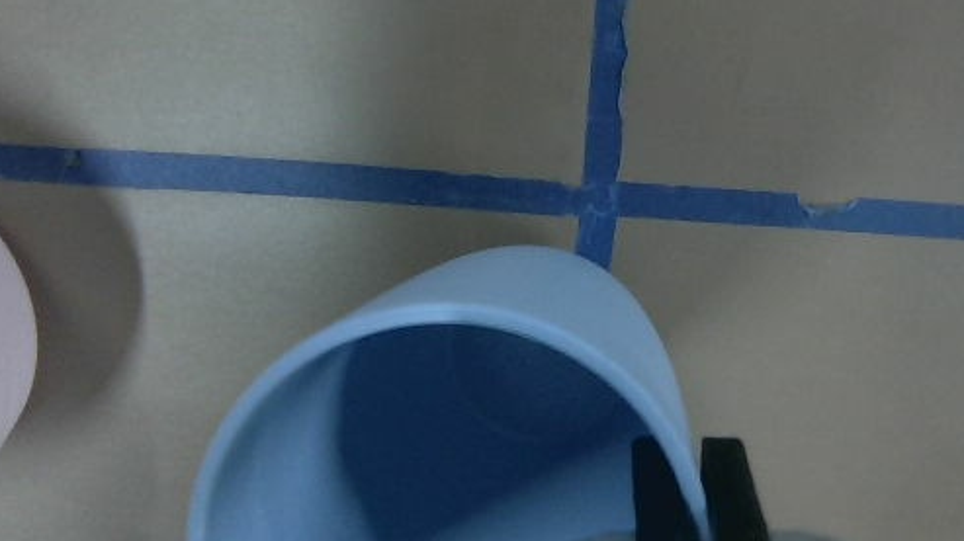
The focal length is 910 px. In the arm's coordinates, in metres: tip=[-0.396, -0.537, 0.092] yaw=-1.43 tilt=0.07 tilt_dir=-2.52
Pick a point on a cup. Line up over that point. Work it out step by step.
Cup: pixel (444, 434)
Going straight down, the gripper lands at: (661, 358)
Gap right in the image ≈ -0.053 m
Gap up in the image ≈ -0.019 m
Image right, in the arm's axes = (cos(yaw), sin(yaw)) = (cos(-1.43), sin(-1.43)) = (0.140, -0.990)
Image up, in the arm's axes = (-sin(yaw), cos(yaw)) = (0.990, 0.140)
Move = gap right × image right + gap up × image up = -0.053 × (0.140, -0.990) + (-0.019) × (0.990, 0.140) = (-0.026, 0.050) m
Goal = tip + move = (-0.396, -0.537) + (-0.026, 0.050) = (-0.422, -0.487) m
Length of the move = √((-0.026)² + 0.050²) = 0.056 m
Already lined up (within 0.02 m)? 0.056 ≥ 0.02, so no
